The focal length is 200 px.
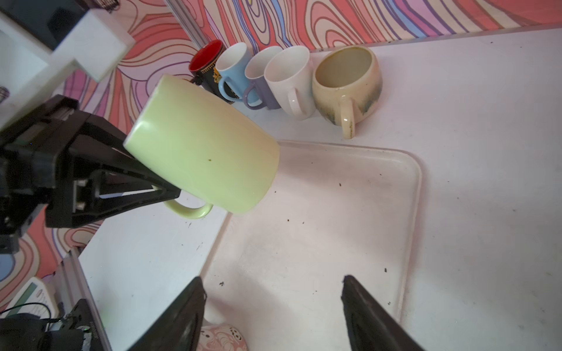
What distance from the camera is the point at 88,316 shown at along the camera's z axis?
0.401m

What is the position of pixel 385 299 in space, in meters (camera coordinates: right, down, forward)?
(0.127, 0.128, 0.215)

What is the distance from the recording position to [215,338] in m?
0.226

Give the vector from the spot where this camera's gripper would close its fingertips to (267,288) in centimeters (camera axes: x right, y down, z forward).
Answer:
(-0.2, 9.9, 18.2)

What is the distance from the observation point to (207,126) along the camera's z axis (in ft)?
0.450

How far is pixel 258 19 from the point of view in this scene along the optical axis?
0.536m

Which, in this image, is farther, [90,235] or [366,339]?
[90,235]

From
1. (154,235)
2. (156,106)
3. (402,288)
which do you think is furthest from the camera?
(154,235)

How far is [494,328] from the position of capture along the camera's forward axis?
6.93 inches

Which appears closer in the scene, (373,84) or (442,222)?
(442,222)

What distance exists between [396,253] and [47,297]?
0.746 metres

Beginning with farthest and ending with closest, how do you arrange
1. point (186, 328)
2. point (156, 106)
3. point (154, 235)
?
1. point (154, 235)
2. point (156, 106)
3. point (186, 328)

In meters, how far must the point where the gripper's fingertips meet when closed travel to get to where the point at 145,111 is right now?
0.120

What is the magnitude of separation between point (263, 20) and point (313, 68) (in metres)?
0.323

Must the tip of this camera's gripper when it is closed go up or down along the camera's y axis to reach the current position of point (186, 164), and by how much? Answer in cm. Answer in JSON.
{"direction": "up", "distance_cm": 5.7}

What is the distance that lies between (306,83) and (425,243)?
26.0cm

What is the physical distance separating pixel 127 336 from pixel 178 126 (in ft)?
1.363

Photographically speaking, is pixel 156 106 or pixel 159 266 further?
pixel 159 266

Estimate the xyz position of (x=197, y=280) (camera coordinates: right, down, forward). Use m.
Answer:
(-0.034, 0.046, 0.092)

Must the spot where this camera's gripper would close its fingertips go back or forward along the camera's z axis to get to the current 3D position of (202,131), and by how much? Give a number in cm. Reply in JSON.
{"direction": "forward", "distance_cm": 4.1}

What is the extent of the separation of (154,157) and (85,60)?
5.9 centimetres

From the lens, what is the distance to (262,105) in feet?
1.434

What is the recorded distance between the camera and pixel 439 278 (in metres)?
0.205

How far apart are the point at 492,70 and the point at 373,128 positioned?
0.166 metres

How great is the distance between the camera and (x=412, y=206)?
0.795ft

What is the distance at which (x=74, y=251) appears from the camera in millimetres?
555

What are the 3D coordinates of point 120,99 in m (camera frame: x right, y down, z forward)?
(-0.440, -0.208, 0.580)
